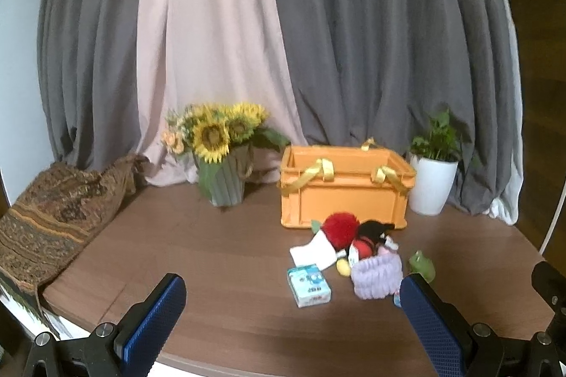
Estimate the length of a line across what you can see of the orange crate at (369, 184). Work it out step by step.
Real size ≈ 27.5 cm
Opposite edges: (279, 186), (411, 187)
Size in the image = sqrt((411 - 279)^2 + (187 - 186)^2) = 132 px
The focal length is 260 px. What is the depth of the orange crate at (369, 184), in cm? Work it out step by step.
Distance = focal length * real size / size in the image = 260 * 27.5 / 132 = 54.2 cm
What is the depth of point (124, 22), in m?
0.549
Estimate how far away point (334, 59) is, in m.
0.604
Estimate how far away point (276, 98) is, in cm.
68.0
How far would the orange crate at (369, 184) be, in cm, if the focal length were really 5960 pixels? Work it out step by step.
Distance = focal length * real size / size in the image = 5960 * 27.5 / 132 = 1241.7 cm
